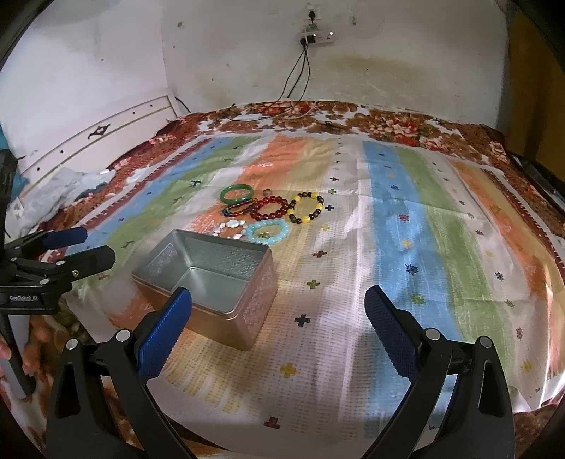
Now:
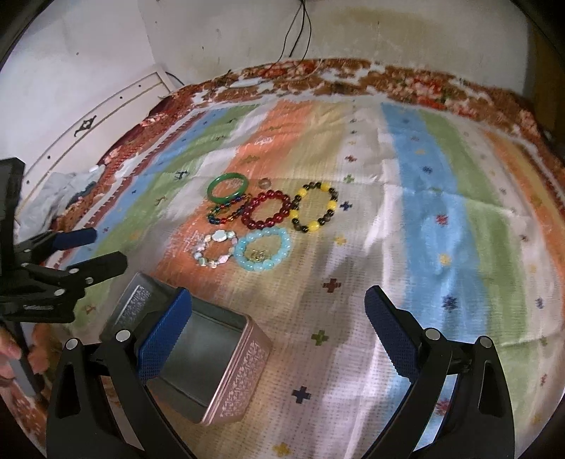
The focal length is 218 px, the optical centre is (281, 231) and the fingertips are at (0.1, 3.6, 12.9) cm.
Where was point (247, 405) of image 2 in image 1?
[256, 335]
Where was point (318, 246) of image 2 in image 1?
[309, 231]
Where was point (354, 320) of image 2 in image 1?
[338, 271]
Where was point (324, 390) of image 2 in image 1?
[320, 315]
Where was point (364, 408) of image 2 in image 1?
[353, 336]
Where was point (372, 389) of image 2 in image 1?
[357, 321]
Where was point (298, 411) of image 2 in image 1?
[301, 332]
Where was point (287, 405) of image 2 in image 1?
[291, 329]
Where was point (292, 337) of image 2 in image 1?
[292, 284]
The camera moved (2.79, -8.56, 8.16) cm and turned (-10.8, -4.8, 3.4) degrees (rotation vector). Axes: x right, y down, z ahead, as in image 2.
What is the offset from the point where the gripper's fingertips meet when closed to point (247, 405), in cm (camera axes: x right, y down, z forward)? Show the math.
Same point in image 1: (256, 335)
Lens distortion: too large to triangulate
Depth ≈ 14.2 cm
Right of the camera ≈ -3.0 cm
Down from the camera ≈ 15.0 cm
From the fingertips = (right, down, depth) - fingertips = (-3.0, 15.0, 14.2) - (0.1, 3.6, 12.9) = (-3.1, 11.4, 1.3) cm
Between the fingers? no
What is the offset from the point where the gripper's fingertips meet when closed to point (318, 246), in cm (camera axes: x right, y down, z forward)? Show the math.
Same point in image 1: (309, 231)
Lens distortion: small
Corrected for the turn = (309, 231) rotated by (10.8, 4.8, -3.4) degrees = (327, 187)
Disparity in y = 187 - 246 = -59 px
Pixels from centre = 187 - 231 = -44 px
Depth = (focal length * move down - pixels from centre * move ahead) / disparity = (218 * (-8.56) - (-44) * 8.16) / (-59) = (-1866.08 - (-359.04)) / (-59) = -1507.04 / (-59) = 25.5 cm
Right of the camera = (x - centre x) * depth / focal length = (318 - 281) * 25.5 / 218 = 4.3 cm
Down from the camera = (y - centre y) * depth / focal length = (246 - 231) * 25.5 / 218 = 1.8 cm
From the fingertips = (right, down, depth) - fingertips = (4.3, 1.8, 25.5) - (0.1, 3.6, 12.9) = (4.2, -1.8, 12.6) cm
Between the fingers? no
